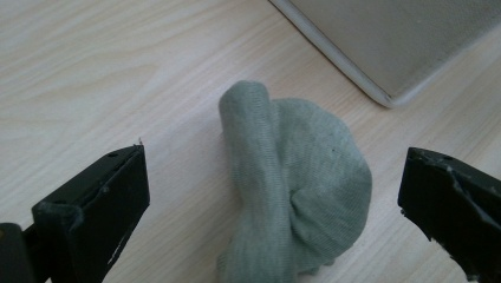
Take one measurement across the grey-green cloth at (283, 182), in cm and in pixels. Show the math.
True size ≈ 5.5 cm
Edges: (234, 182), (370, 184)
Size in pixels = √((370 − 234)² + (184 − 182)²) = 136 px
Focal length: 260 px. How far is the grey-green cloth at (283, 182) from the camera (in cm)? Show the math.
Depth = focal length × true size ÷ size in pixels = 260 × 5.5 ÷ 136 = 10.5 cm
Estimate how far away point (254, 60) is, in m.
0.164
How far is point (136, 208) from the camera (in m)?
0.079
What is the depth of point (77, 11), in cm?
16.2
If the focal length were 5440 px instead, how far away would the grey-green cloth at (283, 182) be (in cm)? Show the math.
Depth = focal length × true size ÷ size in pixels = 5440 × 5.5 ÷ 136 = 220.0 cm
